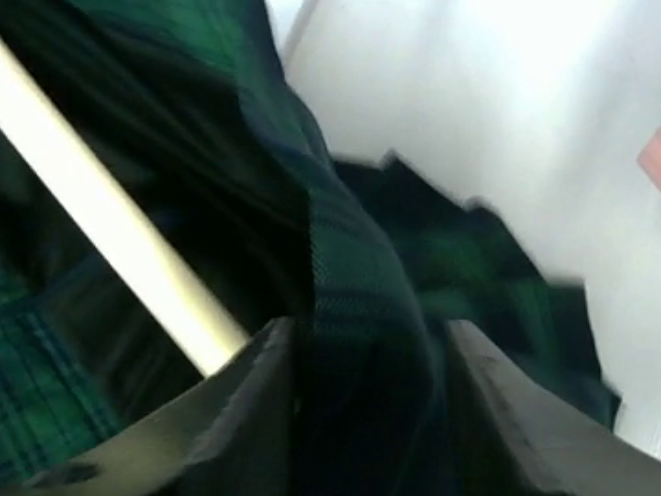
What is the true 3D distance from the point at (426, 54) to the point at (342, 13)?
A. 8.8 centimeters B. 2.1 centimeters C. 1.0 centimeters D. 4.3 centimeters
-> A
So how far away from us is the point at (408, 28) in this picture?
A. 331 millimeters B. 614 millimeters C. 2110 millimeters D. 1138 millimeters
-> B
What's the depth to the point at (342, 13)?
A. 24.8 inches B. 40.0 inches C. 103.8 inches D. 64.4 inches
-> A
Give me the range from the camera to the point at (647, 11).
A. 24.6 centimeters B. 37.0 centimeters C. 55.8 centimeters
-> C
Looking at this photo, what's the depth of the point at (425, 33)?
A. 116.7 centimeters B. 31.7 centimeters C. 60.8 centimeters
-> C
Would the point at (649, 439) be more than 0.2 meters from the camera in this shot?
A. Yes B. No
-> A
